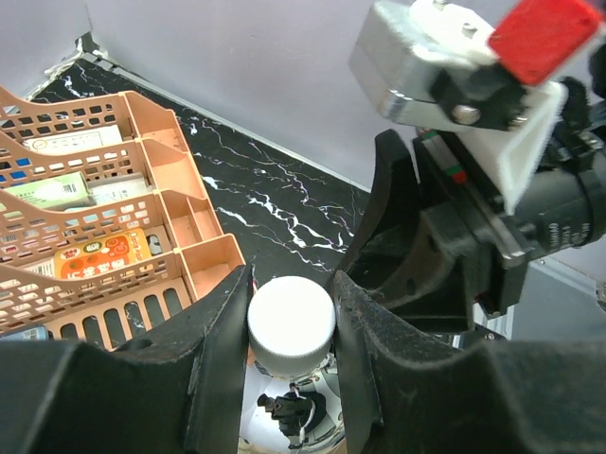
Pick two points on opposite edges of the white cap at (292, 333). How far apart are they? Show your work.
Actual size: about 3.3 cm
Endpoints: (286, 276), (298, 376)
Size in the image = sqrt((298 - 286)^2 + (376 - 276)^2) = 101 px
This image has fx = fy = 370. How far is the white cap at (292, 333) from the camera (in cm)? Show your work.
Depth = focal length * actual size / size in the image = 370 * 3.3 / 101 = 12.1 cm
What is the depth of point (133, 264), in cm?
39.3
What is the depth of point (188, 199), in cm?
47.7
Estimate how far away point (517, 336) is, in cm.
56.0
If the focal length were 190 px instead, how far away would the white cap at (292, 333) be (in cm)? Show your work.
Depth = focal length * actual size / size in the image = 190 * 3.3 / 101 = 6.2 cm
